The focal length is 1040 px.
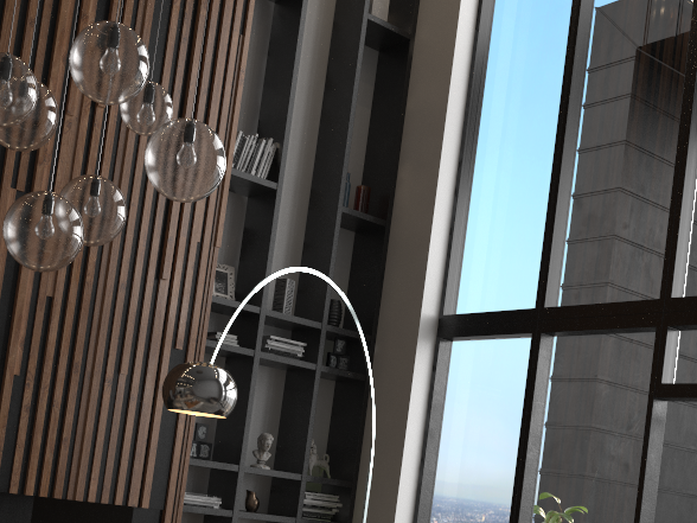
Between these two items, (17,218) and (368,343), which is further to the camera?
(368,343)

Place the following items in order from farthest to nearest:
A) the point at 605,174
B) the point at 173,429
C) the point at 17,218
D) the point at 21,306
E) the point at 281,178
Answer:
1. the point at 281,178
2. the point at 605,174
3. the point at 173,429
4. the point at 21,306
5. the point at 17,218

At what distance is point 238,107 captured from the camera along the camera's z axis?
651cm

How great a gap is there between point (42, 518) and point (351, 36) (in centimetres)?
390

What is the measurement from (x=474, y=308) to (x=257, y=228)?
1.53 m

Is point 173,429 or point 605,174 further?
point 605,174

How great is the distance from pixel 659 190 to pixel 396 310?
75.0 inches

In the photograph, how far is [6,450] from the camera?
5.35m

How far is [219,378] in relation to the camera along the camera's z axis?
4.21 meters

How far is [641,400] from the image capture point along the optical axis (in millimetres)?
5847

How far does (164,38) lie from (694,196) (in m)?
3.12

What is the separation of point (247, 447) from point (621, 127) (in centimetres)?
297

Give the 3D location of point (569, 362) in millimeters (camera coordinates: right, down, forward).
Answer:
(1315, 608, 6296)

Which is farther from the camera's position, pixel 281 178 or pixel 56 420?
pixel 281 178

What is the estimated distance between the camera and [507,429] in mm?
6520

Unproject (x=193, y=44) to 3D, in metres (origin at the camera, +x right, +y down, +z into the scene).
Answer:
(-0.92, -1.27, 6.36)

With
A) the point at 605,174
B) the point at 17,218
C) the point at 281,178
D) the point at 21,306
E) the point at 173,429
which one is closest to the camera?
the point at 17,218

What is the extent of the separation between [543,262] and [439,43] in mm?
1897

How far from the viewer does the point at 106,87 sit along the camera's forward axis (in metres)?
2.87

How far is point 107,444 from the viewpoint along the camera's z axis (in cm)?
573

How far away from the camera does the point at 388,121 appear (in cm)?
770

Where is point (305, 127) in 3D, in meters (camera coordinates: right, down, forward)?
(-0.31, -0.92, 7.48)

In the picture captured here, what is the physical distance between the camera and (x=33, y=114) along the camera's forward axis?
332 centimetres
